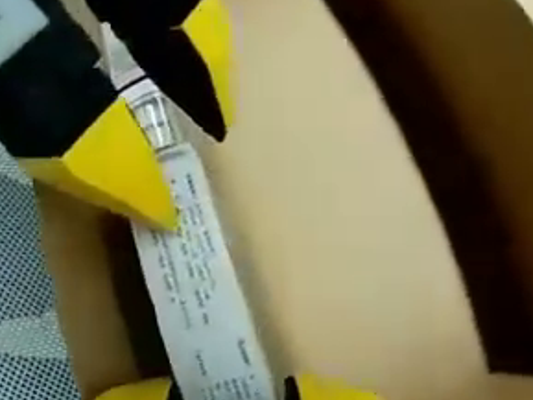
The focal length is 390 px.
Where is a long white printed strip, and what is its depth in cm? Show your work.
Location: (201, 310)
Endpoints: (144, 279), (228, 252)
Span in the image = sqrt((228 - 144)^2 + (279 - 252)^2) = 88 px
Real span: about 2.7 cm
Distance from the camera = focal length * real span / span in the image = 390 * 2.7 / 88 = 12.0 cm
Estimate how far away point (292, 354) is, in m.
0.161
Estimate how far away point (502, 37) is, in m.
0.091
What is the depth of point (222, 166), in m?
0.186
